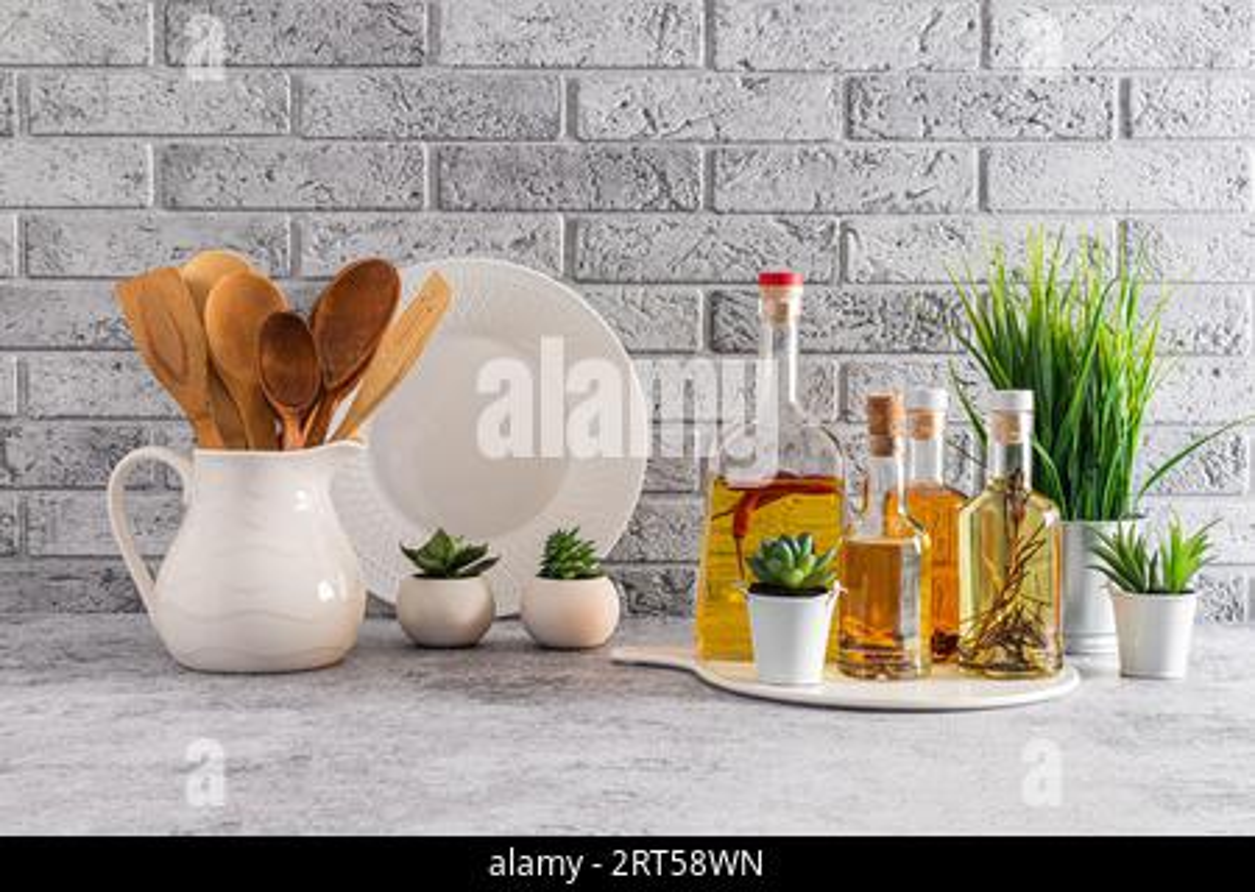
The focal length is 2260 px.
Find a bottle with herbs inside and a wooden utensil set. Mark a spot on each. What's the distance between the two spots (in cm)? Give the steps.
Bottle with herbs inside: pixel (765, 480), depth ≈ 179.1 cm
Wooden utensil set: pixel (277, 347), depth ≈ 172.7 cm
Gap across the image ≈ 39.1 cm
Depth gap = 179.1 - 172.7 = 6.4 cm
Distance = sqrt(gap across the image^2 + depth gap^2) = sqrt(39.1^2 + 6.4^2) = 39.6 cm
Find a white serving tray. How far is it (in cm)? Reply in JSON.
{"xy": [863, 692], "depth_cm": 165.9}
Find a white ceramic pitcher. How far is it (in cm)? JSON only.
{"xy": [249, 561], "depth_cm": 173.0}
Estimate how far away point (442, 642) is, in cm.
185.6
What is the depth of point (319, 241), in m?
2.02
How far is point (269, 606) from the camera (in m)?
1.73
